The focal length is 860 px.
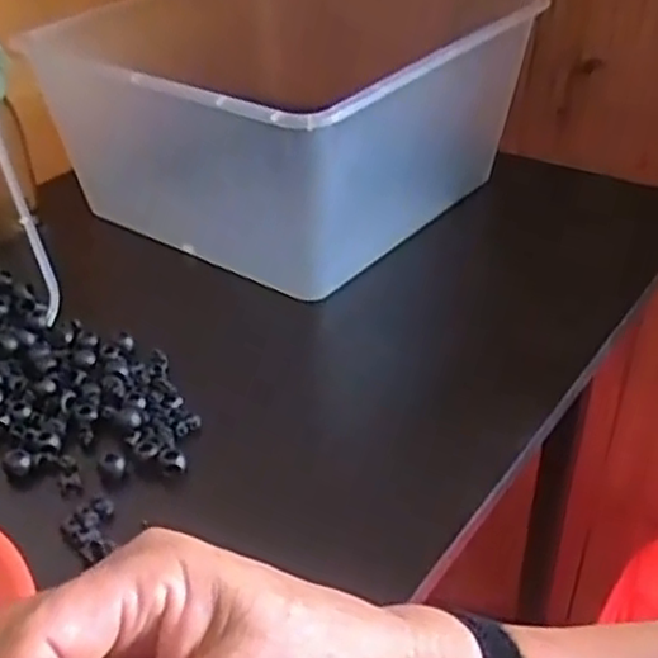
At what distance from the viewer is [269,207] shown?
56.8 centimetres

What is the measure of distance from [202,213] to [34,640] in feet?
1.407

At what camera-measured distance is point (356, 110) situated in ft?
1.675

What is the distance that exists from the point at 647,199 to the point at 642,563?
0.339 meters

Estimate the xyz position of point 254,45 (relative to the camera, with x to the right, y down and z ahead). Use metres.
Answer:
(-0.068, -0.257, 0.789)

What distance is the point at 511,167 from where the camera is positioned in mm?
729

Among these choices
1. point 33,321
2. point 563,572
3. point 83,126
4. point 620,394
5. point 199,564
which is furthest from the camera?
point 563,572

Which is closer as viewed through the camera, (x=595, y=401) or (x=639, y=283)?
(x=639, y=283)

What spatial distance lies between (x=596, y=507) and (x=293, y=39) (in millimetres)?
638

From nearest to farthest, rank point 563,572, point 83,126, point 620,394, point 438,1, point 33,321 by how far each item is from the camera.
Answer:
point 33,321 → point 83,126 → point 438,1 → point 620,394 → point 563,572

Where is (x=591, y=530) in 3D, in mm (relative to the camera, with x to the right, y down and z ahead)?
(318, 245, 1046)

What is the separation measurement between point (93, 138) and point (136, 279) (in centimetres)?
12.9

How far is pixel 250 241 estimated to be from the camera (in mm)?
604

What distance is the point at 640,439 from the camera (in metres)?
0.969

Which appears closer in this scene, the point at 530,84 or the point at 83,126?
the point at 83,126

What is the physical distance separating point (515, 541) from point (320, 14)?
65.8 centimetres

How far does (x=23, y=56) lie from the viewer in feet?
2.068

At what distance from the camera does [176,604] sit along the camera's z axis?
0.744 feet

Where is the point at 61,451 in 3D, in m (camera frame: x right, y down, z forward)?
(-0.148, 0.068, 0.468)

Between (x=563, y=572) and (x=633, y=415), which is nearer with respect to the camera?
(x=633, y=415)

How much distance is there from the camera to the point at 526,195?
0.740 meters

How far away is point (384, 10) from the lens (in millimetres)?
732

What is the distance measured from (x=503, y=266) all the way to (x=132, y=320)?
0.327 m
